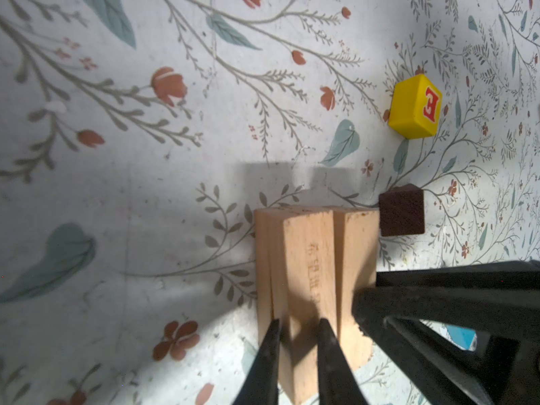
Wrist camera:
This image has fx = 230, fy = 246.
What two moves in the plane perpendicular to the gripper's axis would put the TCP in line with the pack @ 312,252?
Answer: 0.6 centimeters right / 2.9 centimeters up.
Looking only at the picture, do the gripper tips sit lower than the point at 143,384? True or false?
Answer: False.
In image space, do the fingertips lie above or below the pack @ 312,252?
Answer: Below.
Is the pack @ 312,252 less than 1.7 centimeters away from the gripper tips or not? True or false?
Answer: False.
